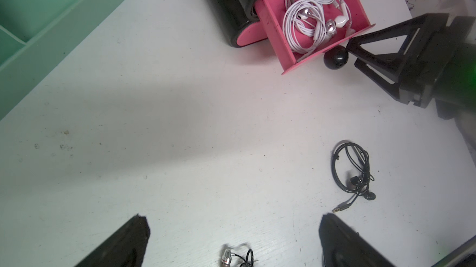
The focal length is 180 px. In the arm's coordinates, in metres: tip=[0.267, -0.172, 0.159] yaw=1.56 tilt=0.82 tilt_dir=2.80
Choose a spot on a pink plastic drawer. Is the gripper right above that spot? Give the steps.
Pink plastic drawer: pixel (270, 9)
Spot straight below the gripper: (196, 196)
Gap right in the image ≈ 0.058 m
Gap up in the image ≈ 0.196 m
Image right, in the arm's axes = (cos(yaw), sin(yaw)) = (cos(1.56), sin(1.56)) = (0.011, 1.000)
Image up, in the arm's axes = (-sin(yaw), cos(yaw)) = (-1.000, 0.011)
Move = gap right × image right + gap up × image up = 0.058 × (0.011, 1.000) + 0.196 × (-1.000, 0.011) = (-0.195, 0.060) m
Target = tip + move = (0.267, -0.172) + (-0.195, 0.060) = (0.072, -0.112) m
Length of the move = √((-0.195)² + 0.060²) = 0.204 m
Lined up (within 0.02 m)? 0.204 ≥ 0.02, so no
